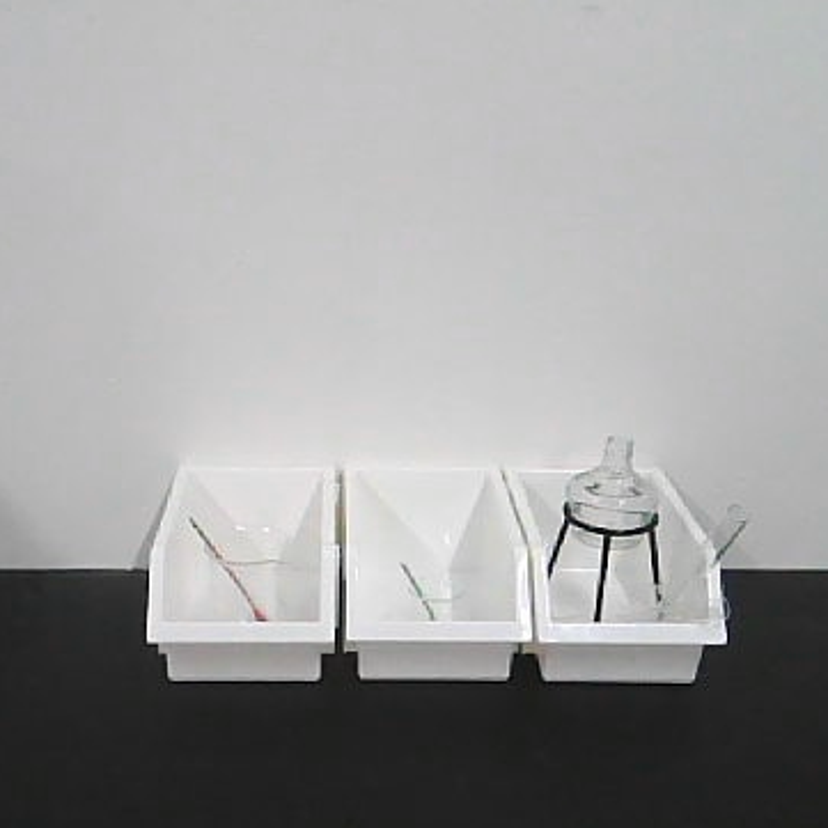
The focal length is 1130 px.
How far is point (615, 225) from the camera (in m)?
1.012
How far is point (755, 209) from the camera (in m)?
1.013
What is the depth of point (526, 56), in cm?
95.9
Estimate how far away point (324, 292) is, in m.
1.040
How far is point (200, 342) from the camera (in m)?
1.054
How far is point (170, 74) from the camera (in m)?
0.965
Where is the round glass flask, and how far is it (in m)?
(606, 514), 0.972 m
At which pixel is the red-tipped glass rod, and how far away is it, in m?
(255, 608), 1.067 m
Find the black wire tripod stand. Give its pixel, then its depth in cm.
(647, 528), 104.0 cm
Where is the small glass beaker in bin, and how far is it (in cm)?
(253, 547), 111.8 cm
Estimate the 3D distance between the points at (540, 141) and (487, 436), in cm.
27.3
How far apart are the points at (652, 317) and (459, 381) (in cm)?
18.7
